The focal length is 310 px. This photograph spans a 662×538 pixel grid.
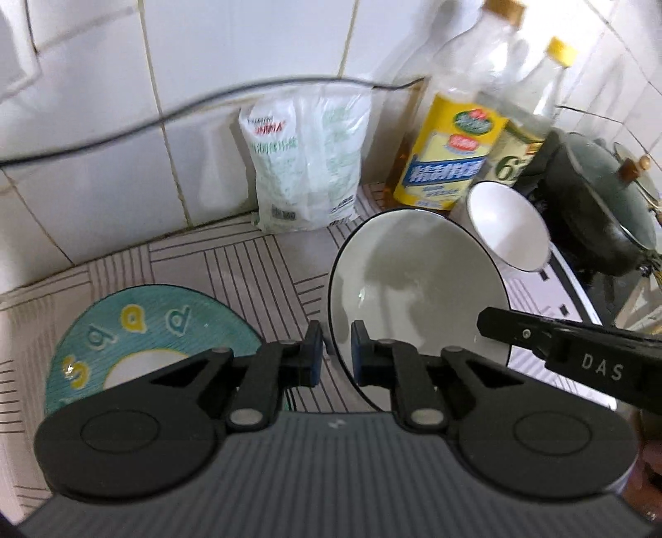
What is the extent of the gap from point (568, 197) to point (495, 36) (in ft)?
1.041

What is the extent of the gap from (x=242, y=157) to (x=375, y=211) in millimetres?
162

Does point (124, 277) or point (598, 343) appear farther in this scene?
point (124, 277)

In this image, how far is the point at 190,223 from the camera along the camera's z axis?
0.293 metres

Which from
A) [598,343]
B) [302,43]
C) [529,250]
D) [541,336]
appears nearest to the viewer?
[598,343]

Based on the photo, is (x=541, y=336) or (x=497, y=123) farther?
(x=497, y=123)

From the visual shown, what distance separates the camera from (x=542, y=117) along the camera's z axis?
26.3 centimetres

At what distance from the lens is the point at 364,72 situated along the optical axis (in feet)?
0.777

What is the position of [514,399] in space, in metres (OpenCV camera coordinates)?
(0.043, 0.033, 0.062)

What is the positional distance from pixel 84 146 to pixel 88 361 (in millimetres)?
167

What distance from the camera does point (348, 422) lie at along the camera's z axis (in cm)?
6.0

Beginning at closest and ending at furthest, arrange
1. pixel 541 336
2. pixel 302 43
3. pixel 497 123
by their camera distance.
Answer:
pixel 541 336 < pixel 302 43 < pixel 497 123

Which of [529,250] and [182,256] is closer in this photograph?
[182,256]

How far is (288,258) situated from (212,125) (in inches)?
5.65

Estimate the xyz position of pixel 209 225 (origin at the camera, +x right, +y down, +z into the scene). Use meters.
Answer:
(-0.131, -0.039, 0.299)

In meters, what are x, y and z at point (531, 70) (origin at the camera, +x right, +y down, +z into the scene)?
(0.212, -0.212, 0.242)

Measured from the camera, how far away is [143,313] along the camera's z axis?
0.209 metres

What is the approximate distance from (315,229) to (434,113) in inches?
6.13

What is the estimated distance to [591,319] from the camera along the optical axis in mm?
339

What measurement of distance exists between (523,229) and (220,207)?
1.164 feet

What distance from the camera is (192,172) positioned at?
0.806 ft

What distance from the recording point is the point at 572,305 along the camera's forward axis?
346 millimetres

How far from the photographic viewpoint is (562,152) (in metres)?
0.388
